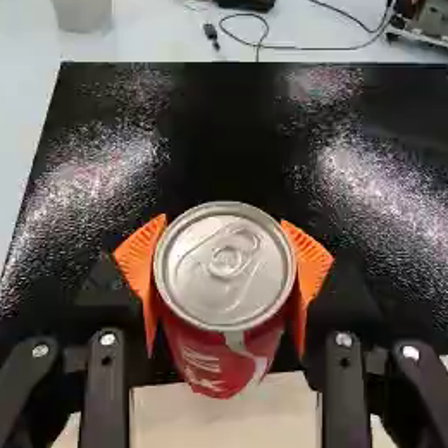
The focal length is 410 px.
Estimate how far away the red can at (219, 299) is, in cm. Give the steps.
True size ≈ 4.7 cm
Endpoints: (162, 299), (286, 299)
Size in pixels = 286 − 162 = 124 px
Depth = focal length × true size / size in pixels = 410 × 4.7 / 124 = 15.5 cm
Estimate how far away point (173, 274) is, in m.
0.162
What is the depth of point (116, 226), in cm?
32.2
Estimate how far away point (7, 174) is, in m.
1.367
